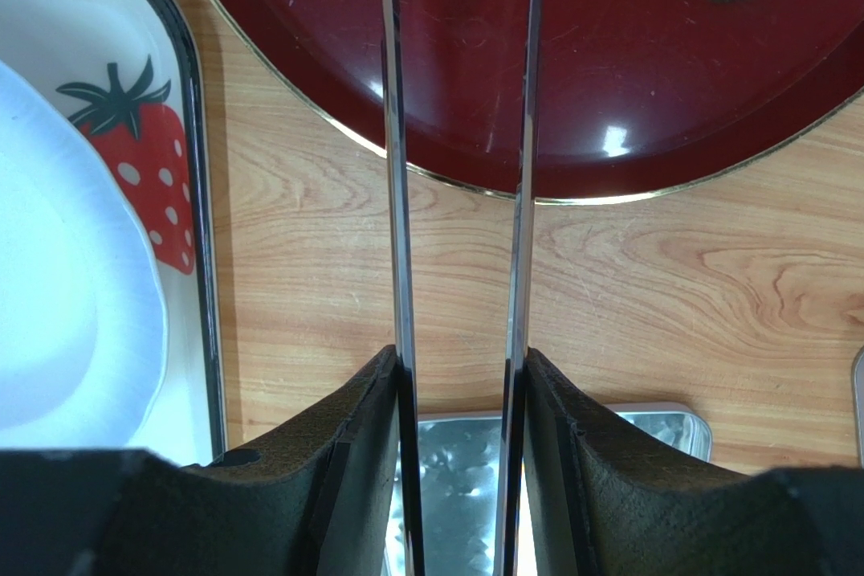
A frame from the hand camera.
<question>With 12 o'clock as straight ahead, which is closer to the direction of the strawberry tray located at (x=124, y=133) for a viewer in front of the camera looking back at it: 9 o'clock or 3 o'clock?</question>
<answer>3 o'clock</answer>
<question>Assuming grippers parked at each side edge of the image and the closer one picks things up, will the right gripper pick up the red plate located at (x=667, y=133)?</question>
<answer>yes</answer>
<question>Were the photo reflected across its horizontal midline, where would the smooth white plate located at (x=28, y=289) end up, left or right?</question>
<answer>left</answer>
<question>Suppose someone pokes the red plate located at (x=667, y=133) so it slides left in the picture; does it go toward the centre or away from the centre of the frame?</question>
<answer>toward the centre</answer>
